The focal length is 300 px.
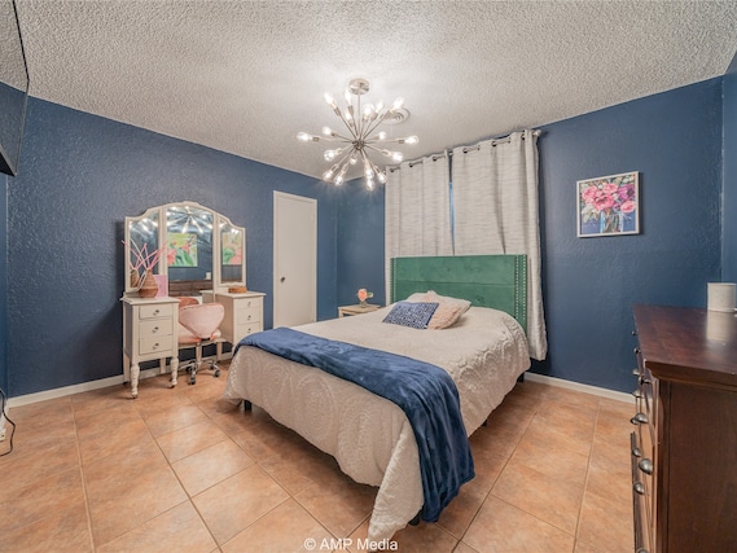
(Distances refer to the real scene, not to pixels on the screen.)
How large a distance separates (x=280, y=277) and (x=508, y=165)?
123 inches

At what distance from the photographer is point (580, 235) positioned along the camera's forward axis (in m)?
2.90

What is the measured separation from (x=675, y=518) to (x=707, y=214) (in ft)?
8.87

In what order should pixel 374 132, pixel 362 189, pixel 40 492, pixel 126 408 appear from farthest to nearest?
1. pixel 362 189
2. pixel 374 132
3. pixel 126 408
4. pixel 40 492

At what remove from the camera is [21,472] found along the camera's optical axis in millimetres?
1553

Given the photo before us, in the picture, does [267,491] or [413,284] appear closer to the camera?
[267,491]

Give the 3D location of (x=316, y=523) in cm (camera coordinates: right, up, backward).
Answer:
(-24, -112, -135)

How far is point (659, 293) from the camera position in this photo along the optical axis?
262 centimetres

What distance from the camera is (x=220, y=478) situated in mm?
1604

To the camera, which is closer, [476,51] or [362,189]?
[476,51]

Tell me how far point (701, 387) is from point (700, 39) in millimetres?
2490

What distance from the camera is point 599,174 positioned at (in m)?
2.83

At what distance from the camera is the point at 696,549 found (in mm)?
727

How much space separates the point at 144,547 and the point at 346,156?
3881 mm

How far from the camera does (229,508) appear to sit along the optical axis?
1.41m

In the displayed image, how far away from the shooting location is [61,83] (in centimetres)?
220

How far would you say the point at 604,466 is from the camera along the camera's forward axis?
1.82 m

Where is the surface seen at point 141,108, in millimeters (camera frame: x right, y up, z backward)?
(-2058, 1520, -2582)

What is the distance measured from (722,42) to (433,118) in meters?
1.82

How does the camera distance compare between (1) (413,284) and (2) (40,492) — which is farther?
(1) (413,284)

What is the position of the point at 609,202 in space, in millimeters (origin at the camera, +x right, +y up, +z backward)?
(2097, 649, -2779)

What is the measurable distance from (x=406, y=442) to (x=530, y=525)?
710mm

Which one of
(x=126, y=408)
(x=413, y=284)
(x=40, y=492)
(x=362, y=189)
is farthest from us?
(x=362, y=189)
